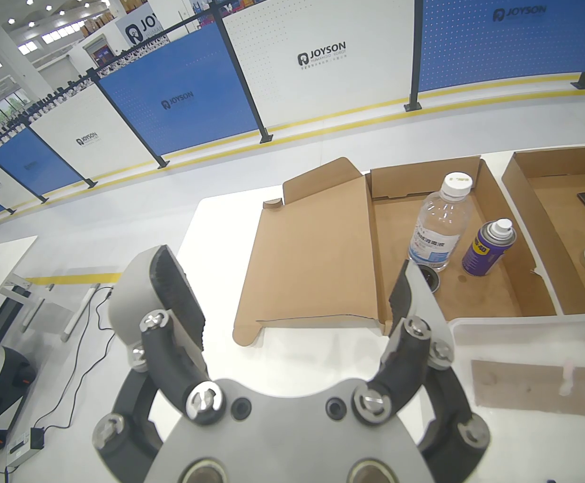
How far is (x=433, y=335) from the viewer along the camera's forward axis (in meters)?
0.084

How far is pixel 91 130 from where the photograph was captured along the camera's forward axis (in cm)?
265.3

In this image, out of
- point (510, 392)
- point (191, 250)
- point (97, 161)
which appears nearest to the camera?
point (510, 392)

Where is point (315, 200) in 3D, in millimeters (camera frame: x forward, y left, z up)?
(519, -52, 92)

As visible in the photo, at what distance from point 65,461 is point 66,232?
8.524 feet

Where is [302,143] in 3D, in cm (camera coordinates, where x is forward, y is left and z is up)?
(224.3, -9.6, 96.7)

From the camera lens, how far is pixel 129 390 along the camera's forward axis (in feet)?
0.235

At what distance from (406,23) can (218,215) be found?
7.181 ft

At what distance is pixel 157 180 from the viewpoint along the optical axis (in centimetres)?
267.5

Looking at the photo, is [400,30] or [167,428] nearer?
[167,428]

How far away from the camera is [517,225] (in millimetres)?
332

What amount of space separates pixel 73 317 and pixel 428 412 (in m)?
2.285

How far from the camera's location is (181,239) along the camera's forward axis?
186.5 cm

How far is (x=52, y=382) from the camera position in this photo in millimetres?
1295

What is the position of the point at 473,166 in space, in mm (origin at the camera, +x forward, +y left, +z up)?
(426, -347, 145)

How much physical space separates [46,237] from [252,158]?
2.930 metres

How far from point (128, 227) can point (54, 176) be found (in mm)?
2559

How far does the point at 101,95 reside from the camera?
90.09 inches

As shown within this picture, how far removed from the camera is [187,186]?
2.379 meters

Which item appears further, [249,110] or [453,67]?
[249,110]

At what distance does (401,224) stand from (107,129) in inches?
139.82

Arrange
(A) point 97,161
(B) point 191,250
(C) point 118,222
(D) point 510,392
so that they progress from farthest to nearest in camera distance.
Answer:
(A) point 97,161 → (C) point 118,222 → (B) point 191,250 → (D) point 510,392

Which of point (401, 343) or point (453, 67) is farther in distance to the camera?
point (453, 67)
